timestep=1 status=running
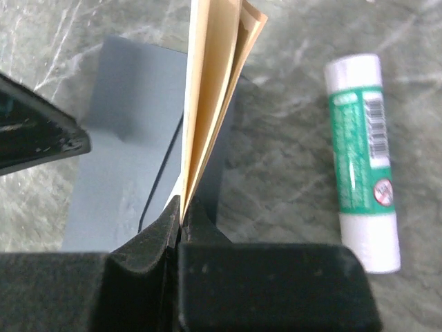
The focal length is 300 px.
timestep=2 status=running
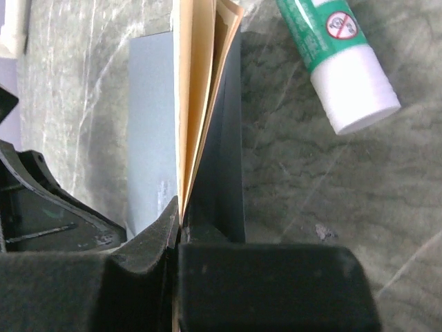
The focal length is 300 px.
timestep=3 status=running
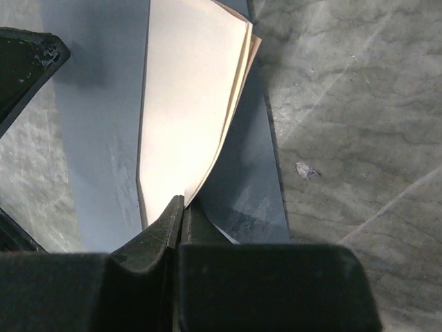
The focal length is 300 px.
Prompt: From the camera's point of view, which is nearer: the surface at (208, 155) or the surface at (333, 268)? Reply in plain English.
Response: Should be the surface at (333, 268).

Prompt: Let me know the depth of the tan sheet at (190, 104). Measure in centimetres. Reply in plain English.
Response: Around 12.7 centimetres.

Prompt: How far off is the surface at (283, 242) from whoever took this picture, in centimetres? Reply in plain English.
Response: I'd estimate 13.1 centimetres.

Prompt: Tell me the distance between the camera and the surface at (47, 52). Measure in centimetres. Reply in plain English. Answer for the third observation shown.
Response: I'd estimate 14.7 centimetres.

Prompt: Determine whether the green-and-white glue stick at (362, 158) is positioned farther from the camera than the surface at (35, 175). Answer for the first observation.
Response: No.

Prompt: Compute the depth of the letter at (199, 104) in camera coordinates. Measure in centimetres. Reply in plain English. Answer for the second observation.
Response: It's roughly 8.8 centimetres from the lens.

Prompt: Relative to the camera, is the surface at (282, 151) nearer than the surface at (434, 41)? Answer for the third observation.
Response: No.

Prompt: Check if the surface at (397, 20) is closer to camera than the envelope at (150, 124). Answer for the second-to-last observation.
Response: Yes.

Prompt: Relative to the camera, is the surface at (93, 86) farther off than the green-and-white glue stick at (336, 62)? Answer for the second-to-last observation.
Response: Yes.

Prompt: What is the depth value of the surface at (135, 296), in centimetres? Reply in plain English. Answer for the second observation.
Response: Around 4.6 centimetres.

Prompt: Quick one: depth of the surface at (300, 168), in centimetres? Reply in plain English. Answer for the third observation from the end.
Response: Its depth is about 14.6 centimetres.

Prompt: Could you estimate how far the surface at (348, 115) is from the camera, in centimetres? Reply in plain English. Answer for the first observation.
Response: Maybe 11.7 centimetres.

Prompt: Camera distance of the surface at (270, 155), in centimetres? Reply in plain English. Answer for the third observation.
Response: Its depth is about 11.9 centimetres.

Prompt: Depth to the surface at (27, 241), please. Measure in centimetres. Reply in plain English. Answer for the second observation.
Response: The camera is 20.2 centimetres from the surface at (27, 241).

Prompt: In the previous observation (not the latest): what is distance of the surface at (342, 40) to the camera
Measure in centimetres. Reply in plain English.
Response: Maybe 9.3 centimetres.

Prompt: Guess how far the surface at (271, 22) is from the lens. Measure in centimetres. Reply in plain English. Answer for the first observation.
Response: It's 14.9 centimetres away.

